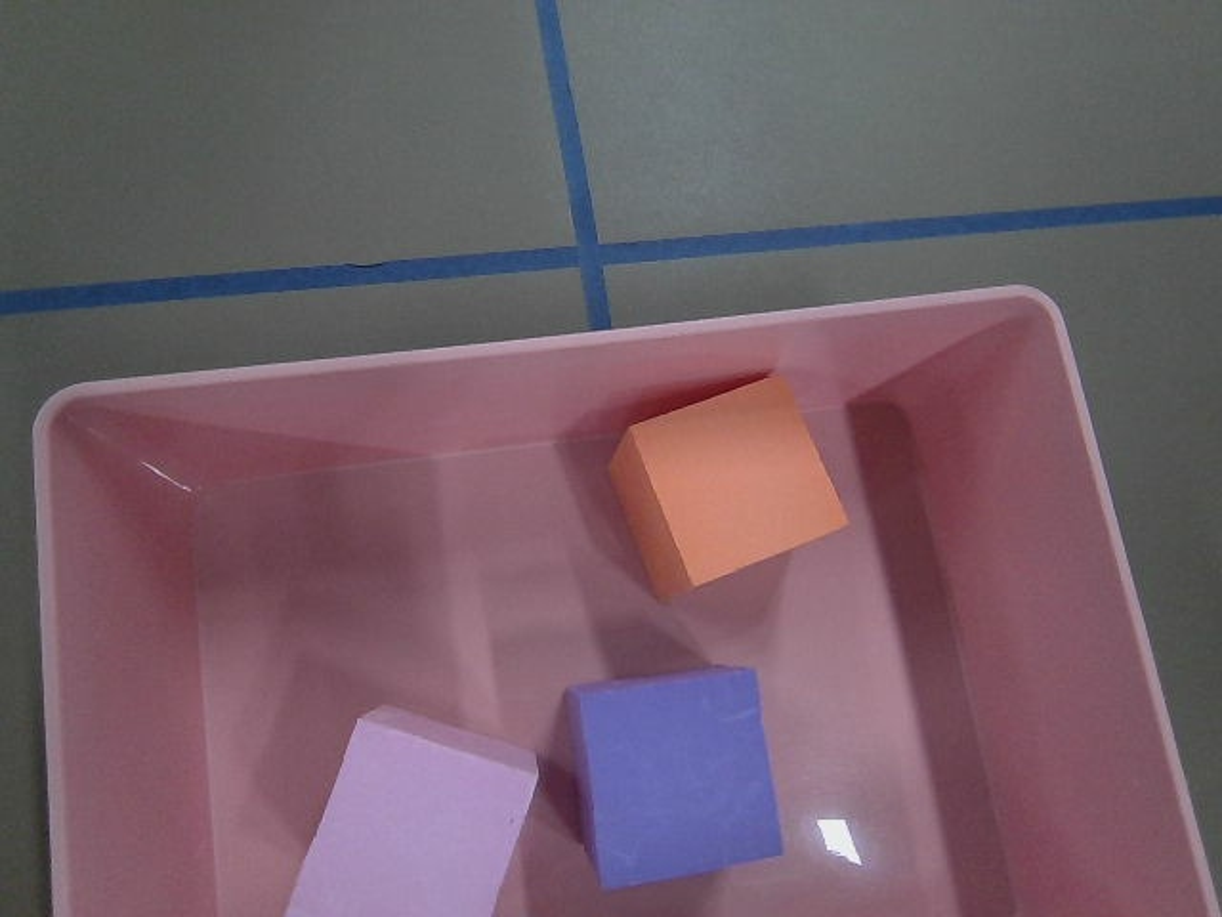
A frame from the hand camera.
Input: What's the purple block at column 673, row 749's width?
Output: Approximately 6.3 centimeters
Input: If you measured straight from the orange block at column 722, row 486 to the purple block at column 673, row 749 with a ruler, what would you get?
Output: Approximately 9.2 centimeters
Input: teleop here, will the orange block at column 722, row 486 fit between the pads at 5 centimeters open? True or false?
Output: False
